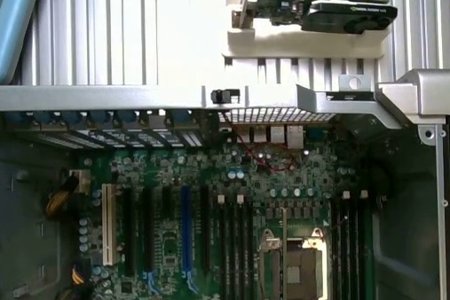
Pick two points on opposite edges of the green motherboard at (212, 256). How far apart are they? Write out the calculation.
Physical span ≈ 30.9 cm
Edges: (91, 272), (370, 236)
Span in pixels = √((370 - 91)² + (272 - 236)²) = 281 px
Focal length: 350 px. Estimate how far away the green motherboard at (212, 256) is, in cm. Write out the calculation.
Depth = focal length × physical span / span in pixels = 350 × 30.9 / 281 = 38.5 cm
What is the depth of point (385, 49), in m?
0.426
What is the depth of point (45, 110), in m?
0.232
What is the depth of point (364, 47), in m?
0.416
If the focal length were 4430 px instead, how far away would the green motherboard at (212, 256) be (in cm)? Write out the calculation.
Depth = focal length × physical span / span in pixels = 4430 × 30.9 / 281 = 487.1 cm
